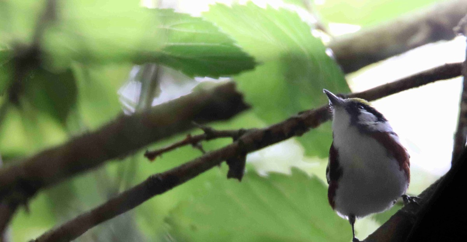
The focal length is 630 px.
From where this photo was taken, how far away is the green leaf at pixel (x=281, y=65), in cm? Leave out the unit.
32.7
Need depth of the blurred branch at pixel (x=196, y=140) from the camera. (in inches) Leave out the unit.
12.0
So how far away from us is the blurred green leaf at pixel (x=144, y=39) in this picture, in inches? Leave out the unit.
12.8
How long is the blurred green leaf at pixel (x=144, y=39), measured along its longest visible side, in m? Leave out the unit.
0.103
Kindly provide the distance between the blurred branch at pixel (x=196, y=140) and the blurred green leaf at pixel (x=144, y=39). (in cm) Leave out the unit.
6.2
